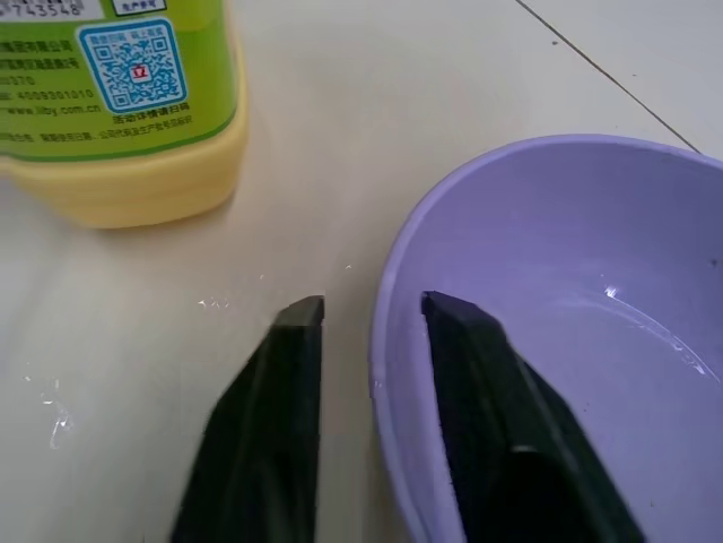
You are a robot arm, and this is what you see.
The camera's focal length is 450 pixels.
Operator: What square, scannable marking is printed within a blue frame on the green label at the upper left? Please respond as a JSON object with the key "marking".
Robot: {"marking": "QR code"}
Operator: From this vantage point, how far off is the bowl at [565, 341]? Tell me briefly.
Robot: The depth is 13.6 cm.
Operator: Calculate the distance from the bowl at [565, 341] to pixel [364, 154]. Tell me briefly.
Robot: I'd say 10.1 cm.
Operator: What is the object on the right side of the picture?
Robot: A purple bowl
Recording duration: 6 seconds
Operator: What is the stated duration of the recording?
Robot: The stated duration of the recording is 6 seconds.
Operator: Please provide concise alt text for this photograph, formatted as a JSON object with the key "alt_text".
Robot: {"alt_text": "Dark gripper fingers at the rim of a purple bowl, with a yellow bottle bearing a green label nearby on a pale surface."}
